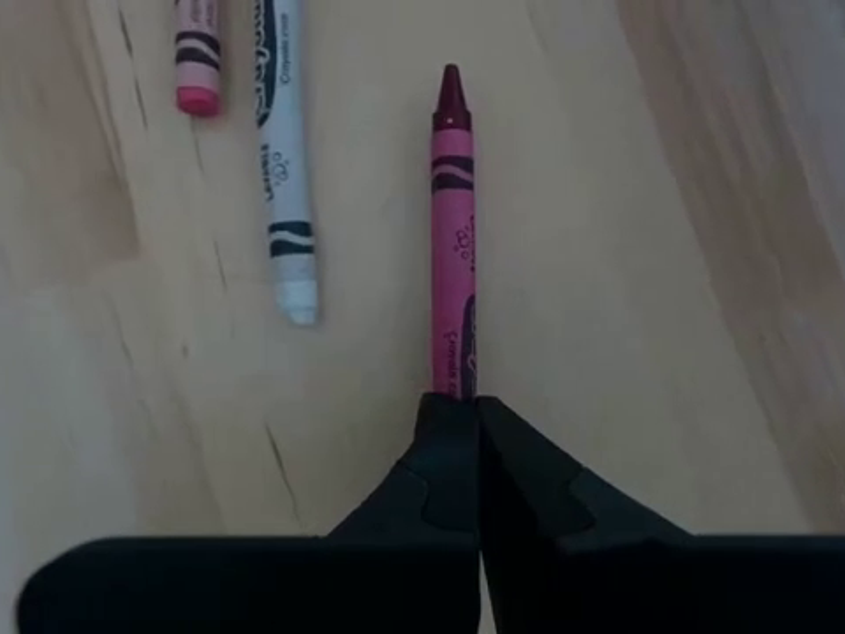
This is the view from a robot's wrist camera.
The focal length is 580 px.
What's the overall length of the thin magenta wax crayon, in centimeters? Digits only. 6.5
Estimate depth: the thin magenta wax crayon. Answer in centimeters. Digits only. 10.8
